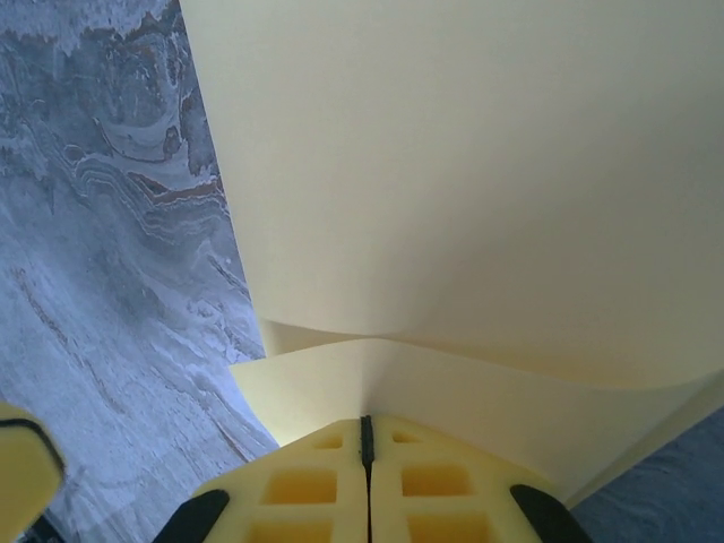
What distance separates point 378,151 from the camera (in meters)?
0.077

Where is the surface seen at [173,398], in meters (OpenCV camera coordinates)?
(-0.067, 0.044, 0.154)

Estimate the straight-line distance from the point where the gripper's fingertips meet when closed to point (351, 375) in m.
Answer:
0.014

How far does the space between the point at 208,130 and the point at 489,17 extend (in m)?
0.070

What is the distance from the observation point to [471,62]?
2.50 inches

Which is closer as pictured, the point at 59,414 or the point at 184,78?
the point at 184,78

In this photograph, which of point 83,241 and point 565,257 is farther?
point 83,241

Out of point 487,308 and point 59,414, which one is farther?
point 59,414

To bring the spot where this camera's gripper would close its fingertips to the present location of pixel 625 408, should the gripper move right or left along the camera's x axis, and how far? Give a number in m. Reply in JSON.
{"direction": "right", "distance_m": 0.036}

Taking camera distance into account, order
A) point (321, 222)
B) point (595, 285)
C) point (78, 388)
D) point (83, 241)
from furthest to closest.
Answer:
1. point (78, 388)
2. point (83, 241)
3. point (321, 222)
4. point (595, 285)

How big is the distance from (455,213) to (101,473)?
25.5cm

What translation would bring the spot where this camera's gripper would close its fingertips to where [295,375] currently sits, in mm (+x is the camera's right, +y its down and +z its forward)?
(-17, -10, 14)

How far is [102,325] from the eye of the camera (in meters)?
0.179

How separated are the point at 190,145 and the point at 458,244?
0.249ft

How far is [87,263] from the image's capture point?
17.3 centimetres

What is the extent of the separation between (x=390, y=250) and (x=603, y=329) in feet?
0.120

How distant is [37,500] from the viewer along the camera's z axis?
8.1 centimetres

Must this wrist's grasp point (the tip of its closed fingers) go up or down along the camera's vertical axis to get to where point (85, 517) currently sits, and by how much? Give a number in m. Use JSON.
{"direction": "down", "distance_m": 0.123}

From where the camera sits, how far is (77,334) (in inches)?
7.94

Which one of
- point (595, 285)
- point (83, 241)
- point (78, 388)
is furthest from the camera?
point (78, 388)

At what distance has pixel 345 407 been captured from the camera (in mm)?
99

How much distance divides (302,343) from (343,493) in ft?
0.147

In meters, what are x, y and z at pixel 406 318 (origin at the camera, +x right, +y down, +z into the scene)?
(0.008, 0.009, 0.082)

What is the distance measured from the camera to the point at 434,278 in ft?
0.250

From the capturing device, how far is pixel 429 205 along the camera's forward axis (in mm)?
73

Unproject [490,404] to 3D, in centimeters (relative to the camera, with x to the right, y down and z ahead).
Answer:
(2.2, 2.3, 7.5)

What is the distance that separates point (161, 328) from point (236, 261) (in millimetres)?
55
